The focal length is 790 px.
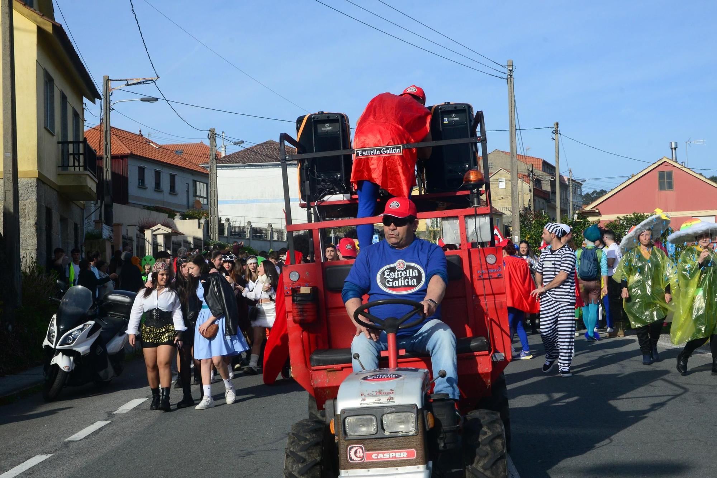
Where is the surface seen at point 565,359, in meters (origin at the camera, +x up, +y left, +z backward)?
(-1.49, -2.55, -9.76)

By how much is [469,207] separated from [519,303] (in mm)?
4587

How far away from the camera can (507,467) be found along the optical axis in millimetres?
4691

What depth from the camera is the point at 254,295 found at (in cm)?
1208

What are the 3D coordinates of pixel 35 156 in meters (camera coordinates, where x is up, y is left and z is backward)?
(2.08, 8.10, -19.91)

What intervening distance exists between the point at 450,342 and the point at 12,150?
1109 centimetres

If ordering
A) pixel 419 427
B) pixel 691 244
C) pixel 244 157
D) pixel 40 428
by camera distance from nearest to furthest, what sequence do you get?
1. pixel 419 427
2. pixel 40 428
3. pixel 691 244
4. pixel 244 157

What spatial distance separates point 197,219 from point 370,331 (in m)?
44.1

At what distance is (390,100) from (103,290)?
1122cm

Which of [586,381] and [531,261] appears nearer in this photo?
[586,381]

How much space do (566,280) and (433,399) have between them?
19.1 ft

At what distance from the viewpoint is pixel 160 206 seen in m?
58.3

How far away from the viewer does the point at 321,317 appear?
644 cm

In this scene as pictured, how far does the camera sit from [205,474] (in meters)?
5.90

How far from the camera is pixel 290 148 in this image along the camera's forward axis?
6806cm

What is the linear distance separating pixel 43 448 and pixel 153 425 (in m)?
1.13

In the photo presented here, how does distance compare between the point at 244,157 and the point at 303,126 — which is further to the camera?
the point at 244,157

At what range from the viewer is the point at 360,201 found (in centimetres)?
760

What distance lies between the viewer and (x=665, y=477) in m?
5.23

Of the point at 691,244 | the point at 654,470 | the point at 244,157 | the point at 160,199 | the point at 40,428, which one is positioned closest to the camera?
the point at 654,470

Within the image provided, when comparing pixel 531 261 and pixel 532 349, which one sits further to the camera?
pixel 531 261

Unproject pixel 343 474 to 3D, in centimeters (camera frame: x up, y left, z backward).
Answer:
(-126, 8, -425)

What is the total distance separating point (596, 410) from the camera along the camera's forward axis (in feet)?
25.0
